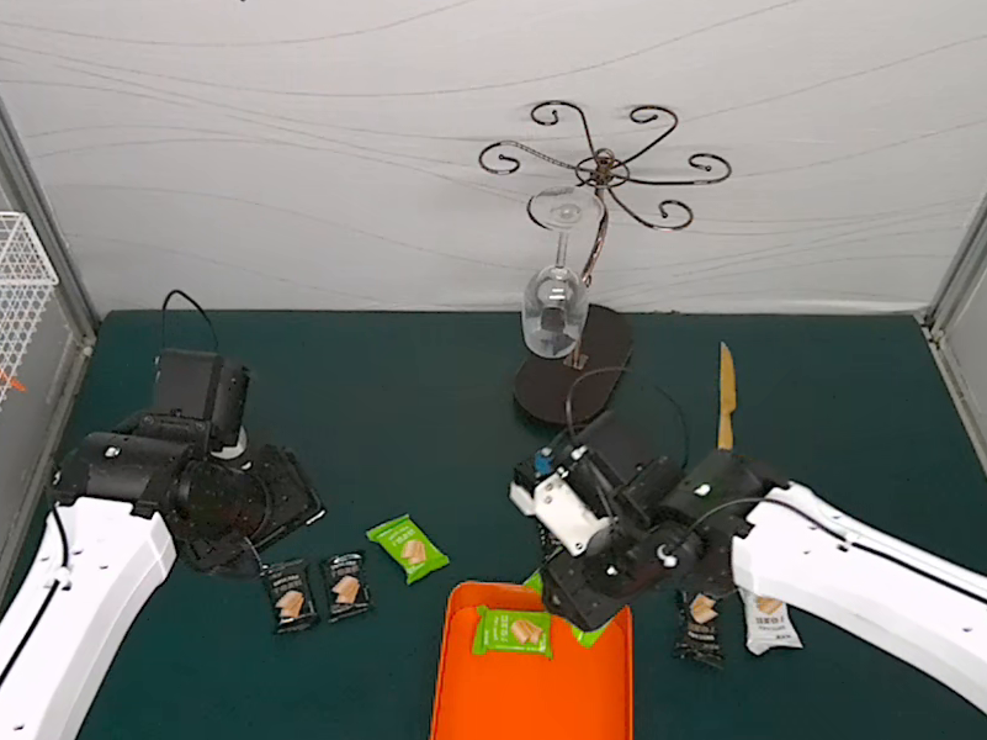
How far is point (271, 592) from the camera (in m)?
0.963
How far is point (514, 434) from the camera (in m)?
1.146
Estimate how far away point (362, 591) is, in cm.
96.1
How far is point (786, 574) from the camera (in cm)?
54.4
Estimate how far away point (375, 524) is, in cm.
100.9
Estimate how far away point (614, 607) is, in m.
0.740
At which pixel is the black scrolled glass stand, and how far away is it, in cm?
(572, 391), 116.2 cm
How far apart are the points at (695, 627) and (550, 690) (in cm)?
16.4
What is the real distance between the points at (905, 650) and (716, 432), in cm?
61.3
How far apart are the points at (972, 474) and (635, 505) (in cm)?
67.3
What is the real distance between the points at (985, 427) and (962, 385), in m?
0.078
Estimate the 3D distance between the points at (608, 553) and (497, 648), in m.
0.274
